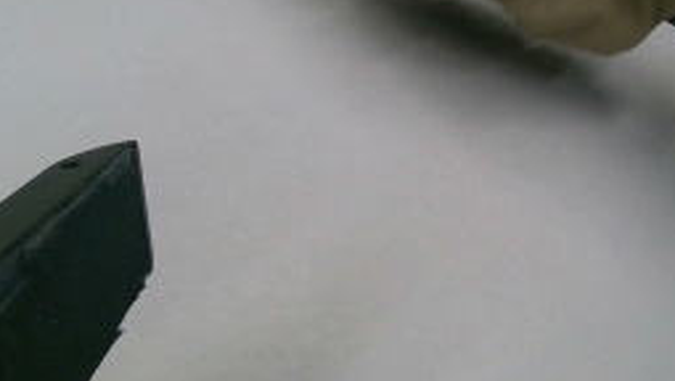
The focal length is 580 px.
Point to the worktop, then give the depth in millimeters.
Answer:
(334,234), 205 millimeters

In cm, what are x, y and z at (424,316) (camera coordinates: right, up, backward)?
(2.9, -4.1, -19.2)

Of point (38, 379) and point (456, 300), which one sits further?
point (456, 300)

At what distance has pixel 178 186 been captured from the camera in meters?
0.201

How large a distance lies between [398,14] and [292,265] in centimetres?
18.8

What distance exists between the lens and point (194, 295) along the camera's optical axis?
0.577ft

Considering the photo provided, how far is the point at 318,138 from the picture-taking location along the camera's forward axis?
0.237 m

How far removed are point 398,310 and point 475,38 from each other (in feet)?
0.644

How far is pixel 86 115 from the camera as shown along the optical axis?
212 mm

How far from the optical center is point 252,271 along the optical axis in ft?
0.612

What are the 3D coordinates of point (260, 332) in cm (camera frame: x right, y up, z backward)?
(-2.2, -4.1, -17.4)

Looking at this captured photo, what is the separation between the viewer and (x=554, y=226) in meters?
0.239

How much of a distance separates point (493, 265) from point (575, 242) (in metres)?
0.046

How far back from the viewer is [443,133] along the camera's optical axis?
26.1 centimetres

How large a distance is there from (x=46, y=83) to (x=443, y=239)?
0.160 meters

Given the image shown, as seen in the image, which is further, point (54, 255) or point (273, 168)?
point (273, 168)

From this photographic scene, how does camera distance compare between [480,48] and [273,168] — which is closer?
[273,168]

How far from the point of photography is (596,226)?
0.245m
